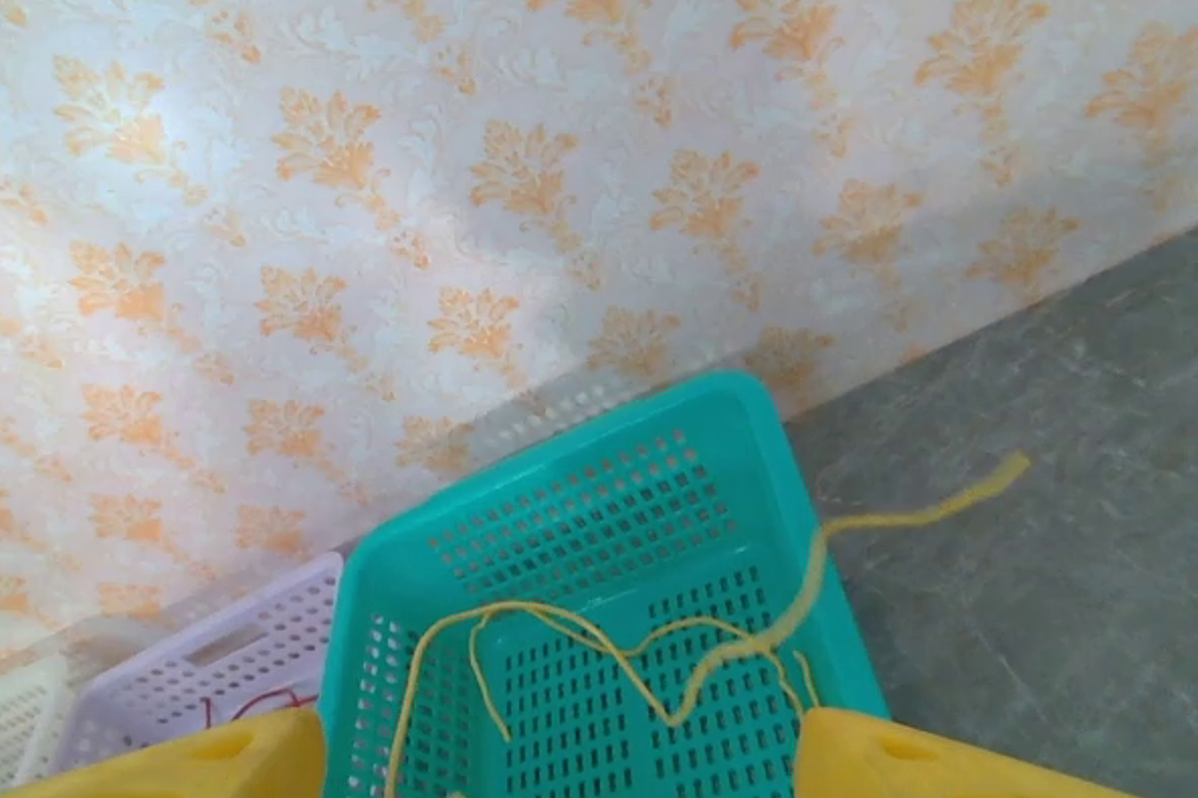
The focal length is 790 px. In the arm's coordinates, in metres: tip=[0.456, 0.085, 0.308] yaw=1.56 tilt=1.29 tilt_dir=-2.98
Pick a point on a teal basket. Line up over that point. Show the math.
Teal basket: at (661, 512)
Going straight down, the gripper lands: below the image
Offset right in the image ≈ -0.080 m
Offset up in the image ≈ 0.249 m
Image right, in the arm's axes = (cos(yaw), sin(yaw)) = (cos(1.56), sin(1.56)) = (0.011, 1.000)
Image up, in the arm's axes = (-sin(yaw), cos(yaw)) = (-1.000, 0.011)
Move = offset right * image right + offset up * image up = -0.080 * (0.011, 1.000) + 0.249 * (-1.000, 0.011) = (-0.250, -0.077) m
Target = tip + move = (0.456, 0.085) + (-0.250, -0.077) = (0.206, 0.008) m
Length of the move = sqrt((-0.250)^2 + (-0.077)^2) = 0.262 m
Already lined up (within 0.02 m)? 0.262 >= 0.02, so no
